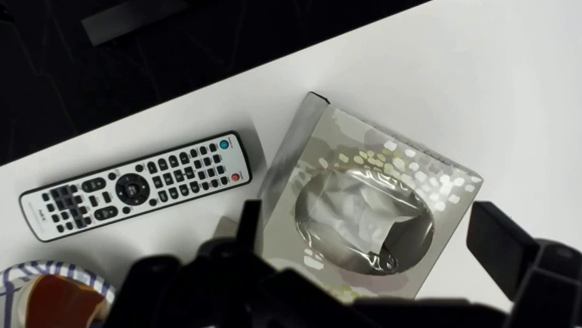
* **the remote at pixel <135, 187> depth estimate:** 325mm
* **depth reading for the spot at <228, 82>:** 330mm
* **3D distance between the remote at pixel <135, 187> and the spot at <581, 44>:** 403mm
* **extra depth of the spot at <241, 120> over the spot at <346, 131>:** 134mm
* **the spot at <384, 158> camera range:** 207mm
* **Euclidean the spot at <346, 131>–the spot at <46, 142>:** 1125mm
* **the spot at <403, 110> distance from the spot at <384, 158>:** 148mm
